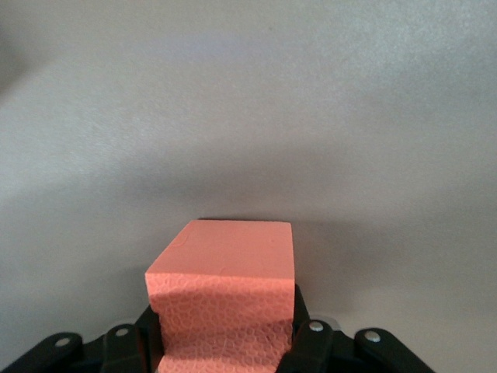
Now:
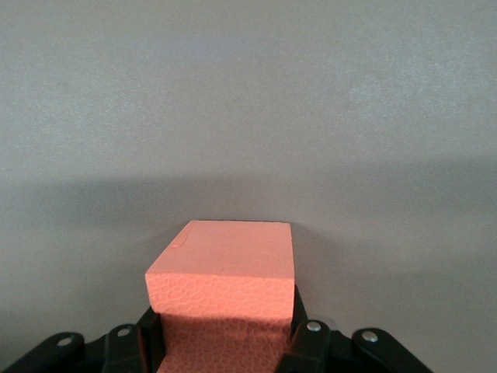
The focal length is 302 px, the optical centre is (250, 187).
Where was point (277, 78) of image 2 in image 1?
[98, 241]
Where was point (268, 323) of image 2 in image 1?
moved
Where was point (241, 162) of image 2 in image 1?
[96, 307]
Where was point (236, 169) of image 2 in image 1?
[96, 313]
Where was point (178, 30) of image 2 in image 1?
[15, 221]
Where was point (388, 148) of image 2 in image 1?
hidden
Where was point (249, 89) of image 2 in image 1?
[81, 254]
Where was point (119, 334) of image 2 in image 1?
on the gripper
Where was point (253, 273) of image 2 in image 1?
moved
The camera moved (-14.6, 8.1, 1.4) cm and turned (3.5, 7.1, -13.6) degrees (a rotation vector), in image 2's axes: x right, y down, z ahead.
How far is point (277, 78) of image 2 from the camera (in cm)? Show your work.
Match in image 1: (98, 241)
Lens distortion: small
With the camera's turn undone = (98, 241) rotated by (-3.5, -7.1, 13.6) degrees = (34, 220)
Parallax in x = 34 - 277 = -243 px
Pixels from centre = 34 - 250 = -216 px
Depth = (focal length * move right - pixels from centre * move ahead) / parallax = (302 * (-14.6) - (-216) * 1.4) / (-243) = (-4409.2 - (-302.4)) / (-243) = -4106.8 / (-243) = 16.9 cm
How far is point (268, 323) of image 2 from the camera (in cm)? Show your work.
Match in image 1: it moved, so can't triangulate
Depth: about 12.3 cm
